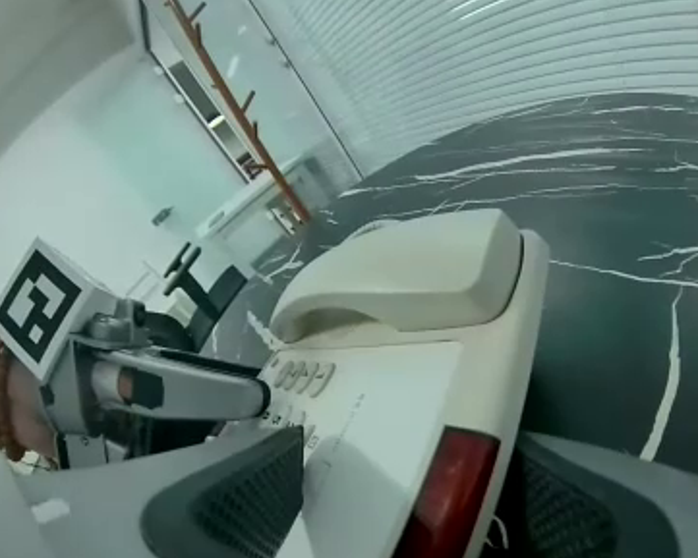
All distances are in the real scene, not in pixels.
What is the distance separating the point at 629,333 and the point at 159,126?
3442mm

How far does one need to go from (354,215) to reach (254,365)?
10.49 inches

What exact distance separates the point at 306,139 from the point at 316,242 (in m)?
0.960

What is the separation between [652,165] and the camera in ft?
0.540

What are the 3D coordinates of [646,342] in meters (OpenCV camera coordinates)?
(0.145, 0.031, 0.096)

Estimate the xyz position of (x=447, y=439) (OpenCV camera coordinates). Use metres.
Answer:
(0.024, 0.040, 0.064)

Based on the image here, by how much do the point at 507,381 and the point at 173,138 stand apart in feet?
11.005

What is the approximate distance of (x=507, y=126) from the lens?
0.400m

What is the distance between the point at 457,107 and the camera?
23.51 inches

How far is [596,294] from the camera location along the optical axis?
13.2 cm

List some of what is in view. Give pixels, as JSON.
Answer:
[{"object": "red panel", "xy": [447, 506]}]

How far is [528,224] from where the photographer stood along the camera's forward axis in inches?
8.24

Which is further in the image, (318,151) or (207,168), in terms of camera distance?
(207,168)

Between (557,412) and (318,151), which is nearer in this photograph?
(557,412)

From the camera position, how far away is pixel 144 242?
2.673 m

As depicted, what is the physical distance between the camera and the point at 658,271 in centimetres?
11.2

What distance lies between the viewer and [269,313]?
374 mm

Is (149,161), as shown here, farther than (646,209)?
Yes
